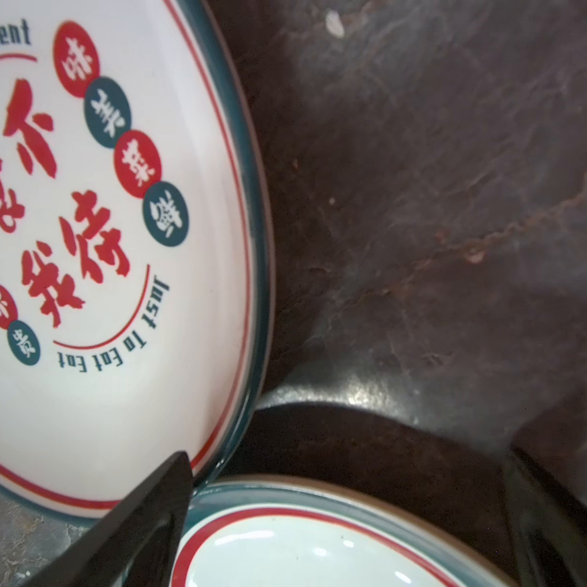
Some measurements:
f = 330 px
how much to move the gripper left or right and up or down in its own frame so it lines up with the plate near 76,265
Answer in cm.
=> Left 9.4 centimetres and up 4.3 centimetres
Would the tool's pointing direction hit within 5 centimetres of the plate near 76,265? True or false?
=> False
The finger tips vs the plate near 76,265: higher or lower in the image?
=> Lower
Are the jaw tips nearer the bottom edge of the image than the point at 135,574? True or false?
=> False
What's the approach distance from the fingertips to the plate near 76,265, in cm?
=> 4.2 centimetres
